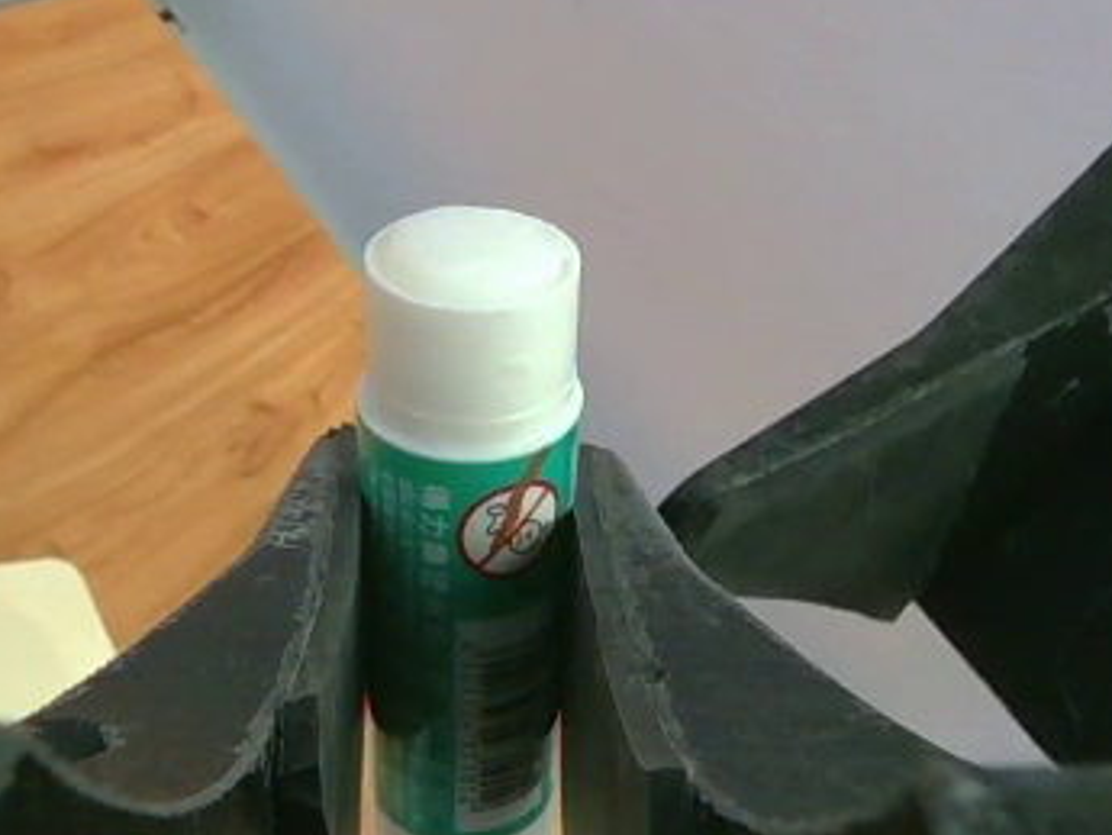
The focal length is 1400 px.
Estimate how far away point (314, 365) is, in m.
0.788
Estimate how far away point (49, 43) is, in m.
0.778
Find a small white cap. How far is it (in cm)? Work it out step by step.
Location: (468, 265)
Edge pixels: (468, 438), (474, 209)
Apparent size = √((474 − 468)² + (438 − 209)²) = 229 px
Actual size ≈ 1.9 cm
Distance = focal length × actual size / apparent size = 1400 × 1.9 / 229 = 11.6 cm
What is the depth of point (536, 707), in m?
0.126
